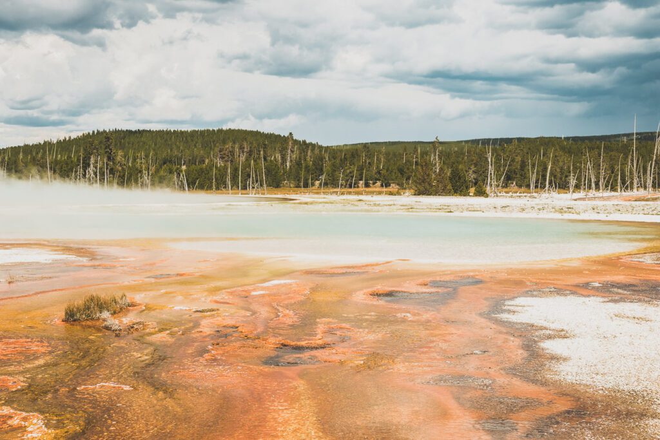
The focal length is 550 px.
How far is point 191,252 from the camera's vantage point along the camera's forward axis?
942 inches

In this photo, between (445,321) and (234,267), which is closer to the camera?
(445,321)

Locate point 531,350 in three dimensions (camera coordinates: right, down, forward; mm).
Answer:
(3465, 2251, 9430)

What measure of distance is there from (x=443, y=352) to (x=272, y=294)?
6.22 m

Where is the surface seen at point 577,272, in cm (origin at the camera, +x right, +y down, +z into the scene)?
(813, 173, 1798)

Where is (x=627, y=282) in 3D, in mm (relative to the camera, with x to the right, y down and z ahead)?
(8641, 1816, 15922)

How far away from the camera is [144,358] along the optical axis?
914 centimetres

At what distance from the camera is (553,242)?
92.5 feet

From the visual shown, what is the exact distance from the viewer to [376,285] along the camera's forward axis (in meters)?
15.9

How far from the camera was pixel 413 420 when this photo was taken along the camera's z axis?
6672 mm

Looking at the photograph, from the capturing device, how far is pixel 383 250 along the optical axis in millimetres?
24609

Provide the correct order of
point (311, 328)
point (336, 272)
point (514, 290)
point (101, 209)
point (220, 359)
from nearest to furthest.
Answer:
1. point (220, 359)
2. point (311, 328)
3. point (514, 290)
4. point (336, 272)
5. point (101, 209)

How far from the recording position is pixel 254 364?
888cm

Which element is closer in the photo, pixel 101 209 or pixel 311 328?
pixel 311 328

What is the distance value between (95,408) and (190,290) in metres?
8.07

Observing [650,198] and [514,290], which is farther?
[650,198]

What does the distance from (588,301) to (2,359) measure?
12.3 metres

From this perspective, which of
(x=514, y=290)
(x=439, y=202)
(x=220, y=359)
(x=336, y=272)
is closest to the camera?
(x=220, y=359)

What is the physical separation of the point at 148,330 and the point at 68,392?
3345mm

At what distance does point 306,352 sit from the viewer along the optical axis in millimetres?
9562

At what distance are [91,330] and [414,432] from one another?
728 cm

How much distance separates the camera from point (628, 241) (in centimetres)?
2830

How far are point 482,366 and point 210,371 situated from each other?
14.1 feet
